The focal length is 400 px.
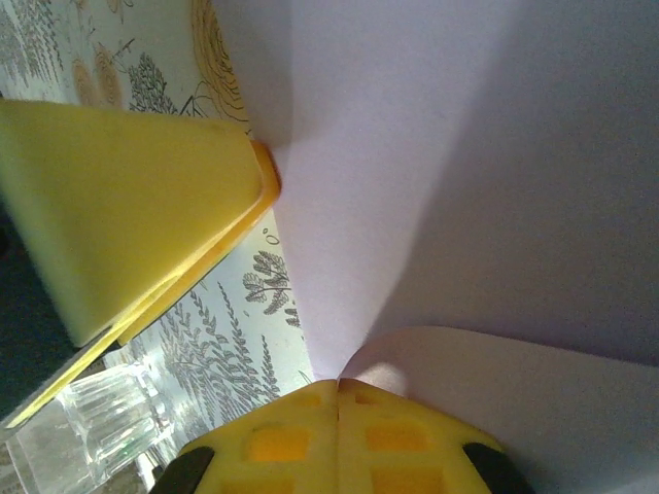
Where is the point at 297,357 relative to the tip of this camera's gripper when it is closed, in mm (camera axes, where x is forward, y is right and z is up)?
(26, -12, 3)

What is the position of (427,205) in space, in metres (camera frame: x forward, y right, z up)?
(0.066, 0.016, 0.007)

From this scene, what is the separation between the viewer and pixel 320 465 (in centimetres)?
5.8

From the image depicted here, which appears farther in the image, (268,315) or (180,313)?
(180,313)

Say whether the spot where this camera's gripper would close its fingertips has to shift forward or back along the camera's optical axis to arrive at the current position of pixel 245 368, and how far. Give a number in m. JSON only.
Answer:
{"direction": "forward", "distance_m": 0.061}

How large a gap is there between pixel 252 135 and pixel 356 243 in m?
0.041

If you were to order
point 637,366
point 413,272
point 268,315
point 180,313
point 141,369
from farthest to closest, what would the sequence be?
point 141,369, point 180,313, point 268,315, point 413,272, point 637,366

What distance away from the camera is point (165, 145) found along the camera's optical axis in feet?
0.204

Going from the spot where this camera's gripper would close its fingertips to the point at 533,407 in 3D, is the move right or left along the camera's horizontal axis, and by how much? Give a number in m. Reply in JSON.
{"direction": "right", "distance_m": 0.029}

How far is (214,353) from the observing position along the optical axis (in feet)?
0.577

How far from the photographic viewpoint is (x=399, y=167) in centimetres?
6.8

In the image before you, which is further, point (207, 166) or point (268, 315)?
point (268, 315)

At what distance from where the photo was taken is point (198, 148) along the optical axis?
66 mm

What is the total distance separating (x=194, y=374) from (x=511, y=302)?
0.191 m

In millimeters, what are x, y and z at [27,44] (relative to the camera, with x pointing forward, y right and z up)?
(265, -204, 135)

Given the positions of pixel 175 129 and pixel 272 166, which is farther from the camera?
pixel 272 166

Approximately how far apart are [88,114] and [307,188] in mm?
44

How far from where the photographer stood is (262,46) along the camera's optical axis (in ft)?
0.284

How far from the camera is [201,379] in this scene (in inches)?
8.03

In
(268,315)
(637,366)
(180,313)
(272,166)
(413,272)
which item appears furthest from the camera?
(180,313)

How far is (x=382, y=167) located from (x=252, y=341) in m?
0.092

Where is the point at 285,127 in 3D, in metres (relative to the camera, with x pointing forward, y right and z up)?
(0.089, -0.010, 0.026)

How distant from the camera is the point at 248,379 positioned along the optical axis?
0.155 m

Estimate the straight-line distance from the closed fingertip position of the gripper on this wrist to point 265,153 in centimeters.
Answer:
6.0

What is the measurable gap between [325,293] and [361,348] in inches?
0.62

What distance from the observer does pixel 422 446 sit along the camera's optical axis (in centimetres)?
6.9

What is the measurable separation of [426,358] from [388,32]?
0.056 m
